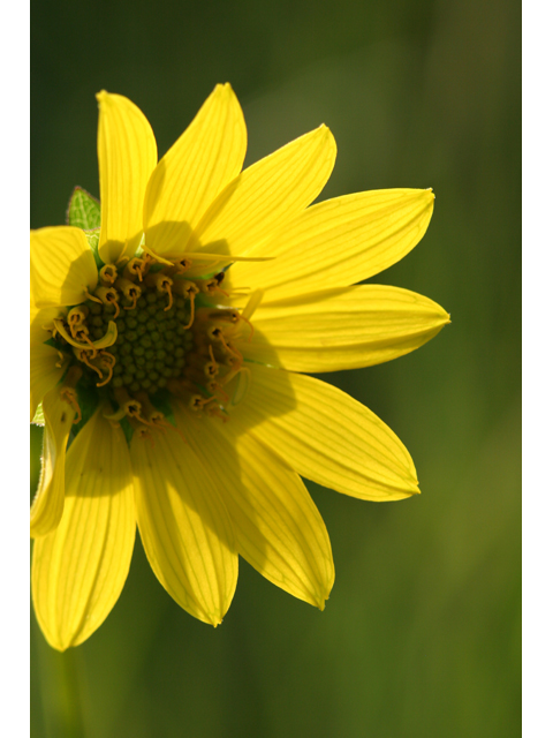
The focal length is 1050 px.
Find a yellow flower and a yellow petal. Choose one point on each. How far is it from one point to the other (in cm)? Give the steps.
Yellow flower: at (211, 366), depth ≈ 11.6 cm
Yellow petal: at (88, 537), depth ≈ 10.4 cm
Offset in the image plane ≈ 2.1 cm
Depth offset = 11.6 - 10.4 = 1.2 cm
Total distance = √(offset in the image plane² + depth offset²) = √(2.1² + 1.2²) = 2.4 cm
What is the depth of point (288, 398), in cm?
11.5
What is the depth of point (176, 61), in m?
0.12
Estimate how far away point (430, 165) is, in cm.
13.5
